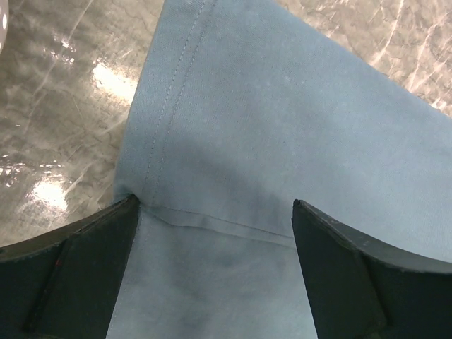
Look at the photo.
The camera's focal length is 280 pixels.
How far does the hand have to reach forward to get level with the cloth at column 256, row 116?
(A) 0.209 m (B) 0.105 m (C) 0.053 m (D) 0.417 m
C
lateral offset of the cloth at column 256, row 116 from the gripper fingers?
(A) right by 0.025 m (B) left by 0.025 m
A
